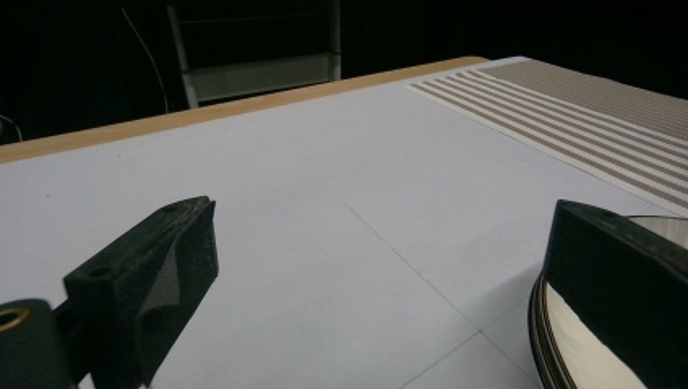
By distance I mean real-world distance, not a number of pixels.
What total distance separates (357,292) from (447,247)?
7.5 cm

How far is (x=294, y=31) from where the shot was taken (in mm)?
1663

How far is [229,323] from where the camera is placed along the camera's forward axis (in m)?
0.193

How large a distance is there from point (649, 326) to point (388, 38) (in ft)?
5.987

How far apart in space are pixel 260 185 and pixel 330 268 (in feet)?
0.367

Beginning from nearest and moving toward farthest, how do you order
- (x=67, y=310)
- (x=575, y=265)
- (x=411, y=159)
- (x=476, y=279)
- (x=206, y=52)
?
(x=67, y=310) < (x=575, y=265) < (x=476, y=279) < (x=411, y=159) < (x=206, y=52)

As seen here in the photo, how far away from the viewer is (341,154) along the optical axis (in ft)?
1.136

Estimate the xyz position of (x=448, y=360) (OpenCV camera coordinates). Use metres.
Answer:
(0.053, 0.084, 0.177)

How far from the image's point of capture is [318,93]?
50.5 cm

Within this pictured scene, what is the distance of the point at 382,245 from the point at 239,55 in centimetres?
163.1

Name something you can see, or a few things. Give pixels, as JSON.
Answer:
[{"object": "bowls", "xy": [570, 341]}]

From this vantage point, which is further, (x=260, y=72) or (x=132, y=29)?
(x=260, y=72)

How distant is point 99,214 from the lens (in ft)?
0.869

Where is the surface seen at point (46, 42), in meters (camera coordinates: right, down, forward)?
(-1.118, -0.571, 1.312)

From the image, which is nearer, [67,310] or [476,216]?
[67,310]

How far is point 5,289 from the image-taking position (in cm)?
20.8

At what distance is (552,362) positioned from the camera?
0.402ft

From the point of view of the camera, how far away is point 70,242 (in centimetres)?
24.1
